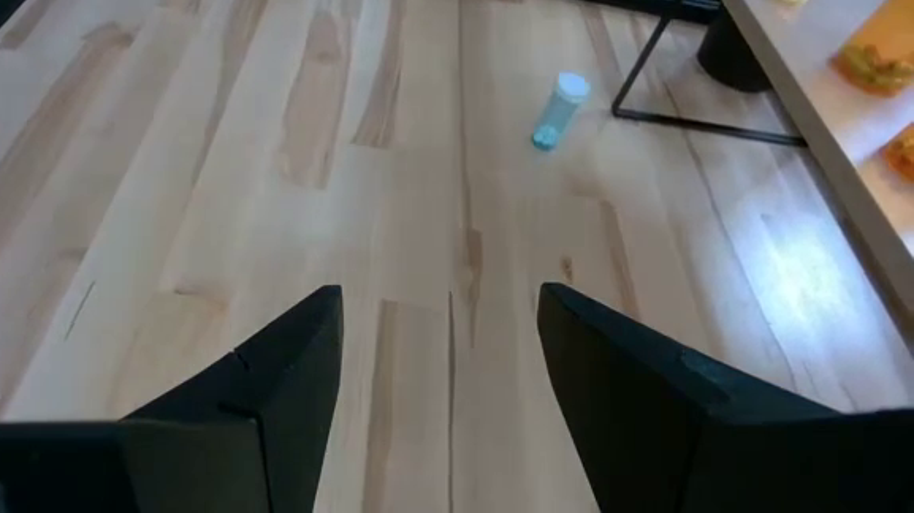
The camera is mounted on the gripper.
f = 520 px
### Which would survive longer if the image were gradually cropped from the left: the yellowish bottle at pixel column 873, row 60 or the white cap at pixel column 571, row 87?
The yellowish bottle

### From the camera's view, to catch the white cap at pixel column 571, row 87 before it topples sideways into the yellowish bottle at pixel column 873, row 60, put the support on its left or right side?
Right

